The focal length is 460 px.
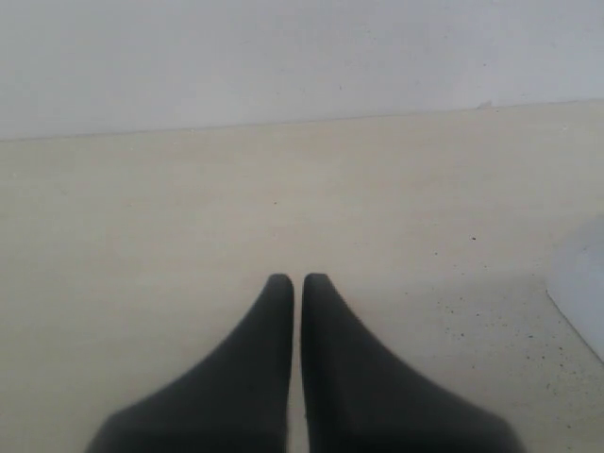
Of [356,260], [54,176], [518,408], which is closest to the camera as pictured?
[518,408]

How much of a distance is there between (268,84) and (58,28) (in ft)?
0.891

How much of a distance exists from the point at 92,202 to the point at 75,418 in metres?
0.278

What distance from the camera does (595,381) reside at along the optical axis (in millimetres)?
308

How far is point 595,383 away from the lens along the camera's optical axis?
308mm

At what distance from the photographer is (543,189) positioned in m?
0.514

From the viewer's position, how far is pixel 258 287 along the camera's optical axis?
15.69 inches

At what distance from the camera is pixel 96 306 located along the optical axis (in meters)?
0.390

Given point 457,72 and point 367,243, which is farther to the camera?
point 457,72

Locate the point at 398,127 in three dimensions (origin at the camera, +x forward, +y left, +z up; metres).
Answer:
(0.671, -0.142, 0.112)

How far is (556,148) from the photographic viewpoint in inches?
23.42

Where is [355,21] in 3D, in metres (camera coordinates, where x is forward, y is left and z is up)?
(0.620, -0.073, 0.245)

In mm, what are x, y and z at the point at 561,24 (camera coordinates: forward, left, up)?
(656, -365, 254)

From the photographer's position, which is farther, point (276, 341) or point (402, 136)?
point (402, 136)

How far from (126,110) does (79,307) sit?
347 mm

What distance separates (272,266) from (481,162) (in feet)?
1.011

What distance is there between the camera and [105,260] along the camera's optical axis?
441 mm

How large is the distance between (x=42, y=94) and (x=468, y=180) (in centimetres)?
56.1

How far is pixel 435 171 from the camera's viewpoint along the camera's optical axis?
1.826 feet

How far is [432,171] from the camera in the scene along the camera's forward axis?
55.7cm

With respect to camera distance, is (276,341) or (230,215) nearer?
(276,341)

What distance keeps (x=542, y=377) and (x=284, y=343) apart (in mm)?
297

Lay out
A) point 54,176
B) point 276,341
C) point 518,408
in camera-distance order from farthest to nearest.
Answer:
1. point 54,176
2. point 518,408
3. point 276,341
